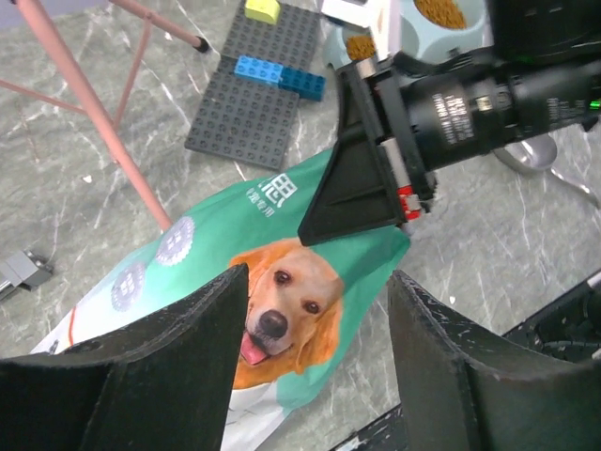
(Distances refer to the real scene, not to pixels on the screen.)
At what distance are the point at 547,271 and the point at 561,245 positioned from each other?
0.049 meters

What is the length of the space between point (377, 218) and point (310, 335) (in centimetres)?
9.5

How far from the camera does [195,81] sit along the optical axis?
60.8 centimetres

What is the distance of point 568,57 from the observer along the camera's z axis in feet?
0.613

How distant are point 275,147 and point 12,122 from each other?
1.130 feet

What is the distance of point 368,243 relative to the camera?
29.3 cm

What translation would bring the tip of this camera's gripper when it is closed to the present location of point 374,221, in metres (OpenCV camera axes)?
(0.042, -0.021, 0.115)

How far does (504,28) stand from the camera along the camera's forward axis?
0.185 m

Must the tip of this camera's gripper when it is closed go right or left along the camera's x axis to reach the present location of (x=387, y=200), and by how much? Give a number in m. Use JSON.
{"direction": "right", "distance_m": 0.049}

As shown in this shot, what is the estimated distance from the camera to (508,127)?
0.218 meters

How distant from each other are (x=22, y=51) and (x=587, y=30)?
69.0 cm

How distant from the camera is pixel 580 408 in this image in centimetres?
3.6

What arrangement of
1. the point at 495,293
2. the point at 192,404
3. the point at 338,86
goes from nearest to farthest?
the point at 192,404, the point at 338,86, the point at 495,293

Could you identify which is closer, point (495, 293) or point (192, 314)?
point (192, 314)

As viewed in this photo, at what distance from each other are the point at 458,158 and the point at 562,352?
1.394 feet

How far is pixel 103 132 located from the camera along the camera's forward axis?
15.30 inches

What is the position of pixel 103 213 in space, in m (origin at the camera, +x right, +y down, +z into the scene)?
(-0.246, -0.015, 0.531)

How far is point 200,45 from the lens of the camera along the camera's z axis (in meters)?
0.608

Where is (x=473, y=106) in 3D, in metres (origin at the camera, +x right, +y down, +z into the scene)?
(0.096, -0.066, 0.216)

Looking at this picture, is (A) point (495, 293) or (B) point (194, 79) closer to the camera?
(A) point (495, 293)

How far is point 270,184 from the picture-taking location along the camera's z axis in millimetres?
310

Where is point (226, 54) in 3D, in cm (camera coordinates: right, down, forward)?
(-10.6, -25.1, 60.5)

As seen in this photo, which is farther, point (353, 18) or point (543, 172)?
point (543, 172)

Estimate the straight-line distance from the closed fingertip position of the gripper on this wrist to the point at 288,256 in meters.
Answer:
0.143

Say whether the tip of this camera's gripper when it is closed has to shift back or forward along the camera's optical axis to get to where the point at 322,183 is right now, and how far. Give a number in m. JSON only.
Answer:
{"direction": "forward", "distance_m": 0.125}

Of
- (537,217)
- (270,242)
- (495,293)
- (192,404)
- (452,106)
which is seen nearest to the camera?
(192,404)

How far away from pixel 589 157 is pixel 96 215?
0.748 m
